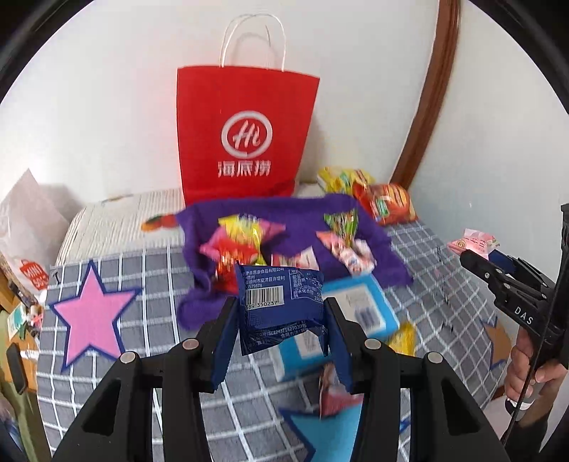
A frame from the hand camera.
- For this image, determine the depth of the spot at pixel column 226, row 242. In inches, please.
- It's roughly 11.3 in from the lens.
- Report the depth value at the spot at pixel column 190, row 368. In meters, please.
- About 0.064 m.
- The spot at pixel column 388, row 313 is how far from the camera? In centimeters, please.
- About 24.1 cm.
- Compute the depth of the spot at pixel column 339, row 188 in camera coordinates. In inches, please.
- Roughly 19.2 in.
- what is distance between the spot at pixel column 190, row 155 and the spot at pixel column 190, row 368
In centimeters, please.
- About 33.7 cm, straight-line.
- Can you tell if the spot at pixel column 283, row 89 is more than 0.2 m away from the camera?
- yes
